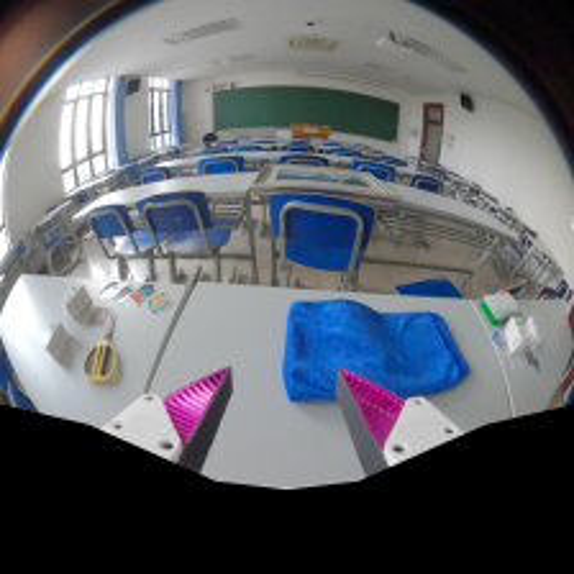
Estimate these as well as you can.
Guess how far the surface at [265, 249] is from the lens. Use meters. Number only.
Answer: 1.98
Work out which of the surface at [270, 278] and the surface at [224, 116] is closer to the camera.
Answer: surface at [270, 278]
Need the closer of the surface at [129, 201] and the surface at [98, 308] to the camera.
Answer: surface at [98, 308]
If you measured from the camera, would the surface at [454, 262] or the surface at [221, 357] be closer?
Answer: surface at [221, 357]
Using depth, how far is the surface at [224, 116] from the surface at [129, 201]? Use meters. Number only.
Answer: 6.09
I need the actual distance from the surface at [270, 278] to the surface at [265, 249], not the on-screen one. Use meters. Number only.
Answer: 0.41
